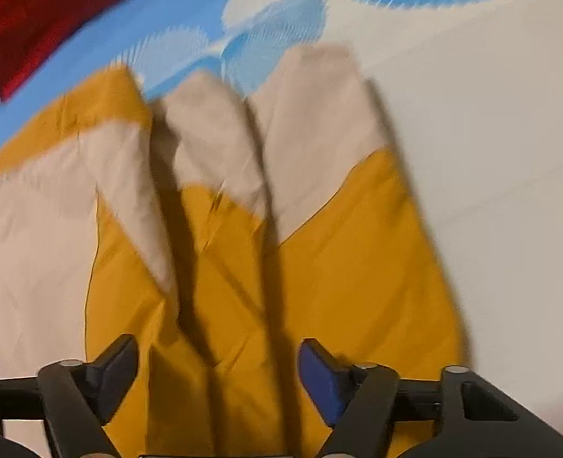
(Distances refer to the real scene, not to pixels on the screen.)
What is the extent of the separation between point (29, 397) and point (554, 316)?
0.768ft

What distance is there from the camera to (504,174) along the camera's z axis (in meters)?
0.24

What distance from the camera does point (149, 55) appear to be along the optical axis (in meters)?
0.55

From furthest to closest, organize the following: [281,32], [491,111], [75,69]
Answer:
1. [75,69]
2. [281,32]
3. [491,111]

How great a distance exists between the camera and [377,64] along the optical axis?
330mm

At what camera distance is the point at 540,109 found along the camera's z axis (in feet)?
0.80

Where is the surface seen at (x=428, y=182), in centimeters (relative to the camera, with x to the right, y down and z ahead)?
(9.7, -3.1, 25.6)

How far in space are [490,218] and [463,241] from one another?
24 millimetres

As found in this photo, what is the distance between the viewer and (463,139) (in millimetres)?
261

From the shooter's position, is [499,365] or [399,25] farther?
[399,25]

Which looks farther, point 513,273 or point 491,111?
point 491,111

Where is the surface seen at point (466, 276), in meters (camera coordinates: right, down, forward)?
(0.105, 0.025, 0.214)

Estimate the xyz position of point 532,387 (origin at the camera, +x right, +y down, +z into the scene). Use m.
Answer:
(0.130, 0.076, 0.167)

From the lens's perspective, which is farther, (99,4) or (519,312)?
(99,4)

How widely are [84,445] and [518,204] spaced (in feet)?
0.82

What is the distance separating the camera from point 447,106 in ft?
0.92

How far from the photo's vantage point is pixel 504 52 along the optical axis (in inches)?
11.03

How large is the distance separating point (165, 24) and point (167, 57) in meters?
0.12

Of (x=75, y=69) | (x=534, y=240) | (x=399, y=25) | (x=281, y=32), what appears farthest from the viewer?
(x=75, y=69)

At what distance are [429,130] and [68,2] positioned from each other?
82.8 centimetres

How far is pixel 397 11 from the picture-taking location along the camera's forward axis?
355 millimetres

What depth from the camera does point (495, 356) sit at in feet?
0.60

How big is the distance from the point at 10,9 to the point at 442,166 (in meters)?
0.89
